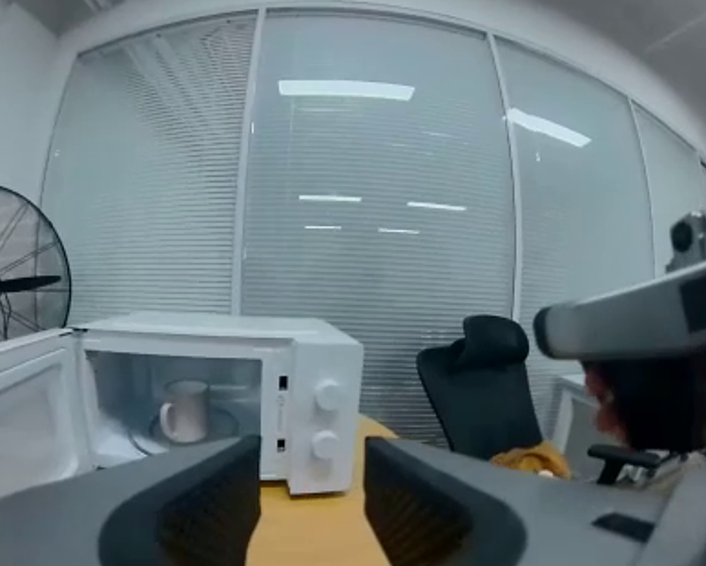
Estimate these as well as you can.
[INFO] pixel (327, 356) distance to camera (cm): 35.7
[INFO] nearest to cam (pixel (495, 136)|pixel (307, 420)): pixel (307, 420)
[INFO] pixel of the white cup: (185, 411)
